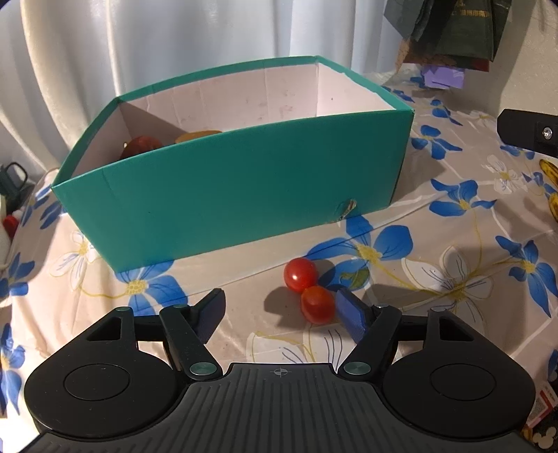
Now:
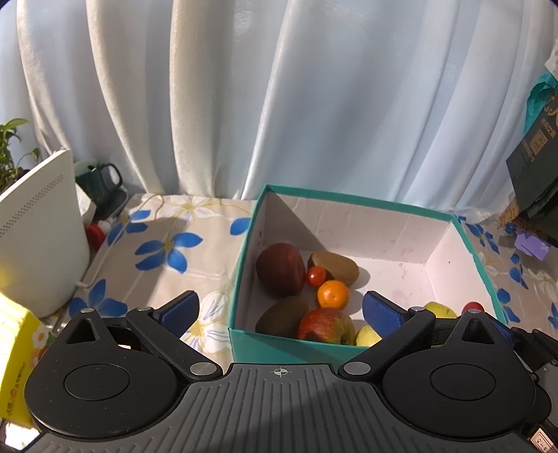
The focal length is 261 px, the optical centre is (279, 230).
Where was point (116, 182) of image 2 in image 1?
[23, 178]
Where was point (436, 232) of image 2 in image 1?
[306, 78]
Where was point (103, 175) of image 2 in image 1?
[10, 175]
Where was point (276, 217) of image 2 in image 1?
[137, 125]
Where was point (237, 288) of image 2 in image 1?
[66, 162]
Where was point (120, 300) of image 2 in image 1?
[29, 261]
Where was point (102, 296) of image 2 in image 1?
[17, 265]
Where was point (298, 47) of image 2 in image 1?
out of view
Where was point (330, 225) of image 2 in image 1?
[188, 110]
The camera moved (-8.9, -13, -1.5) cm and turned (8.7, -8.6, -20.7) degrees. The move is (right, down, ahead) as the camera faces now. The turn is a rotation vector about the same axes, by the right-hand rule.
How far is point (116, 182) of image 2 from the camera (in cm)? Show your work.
Same point in image 1: (23, 178)
Lens distortion: too large to triangulate
Estimated depth ≈ 45.6 cm
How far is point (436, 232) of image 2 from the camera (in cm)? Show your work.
Same point in image 1: (306, 78)
Lens distortion: too large to triangulate
Estimated depth ≈ 34.7 cm
